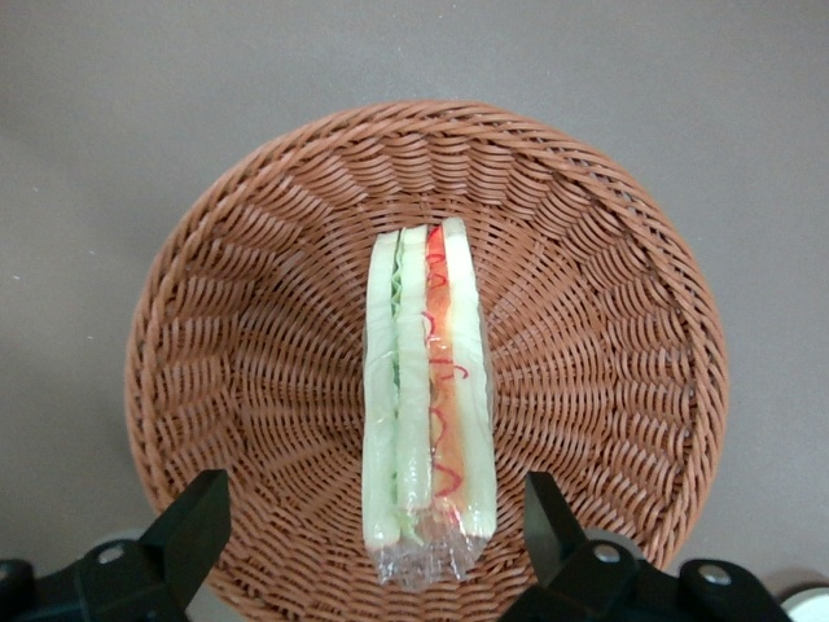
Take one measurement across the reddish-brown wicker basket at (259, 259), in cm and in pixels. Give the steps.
Real size ≈ 28.8 cm
Edges: (126, 361), (727, 361)
Size in the image = 727 - 126 = 601 px
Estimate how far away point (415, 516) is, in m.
0.170
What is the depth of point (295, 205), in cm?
25.2
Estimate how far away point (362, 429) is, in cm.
29.0
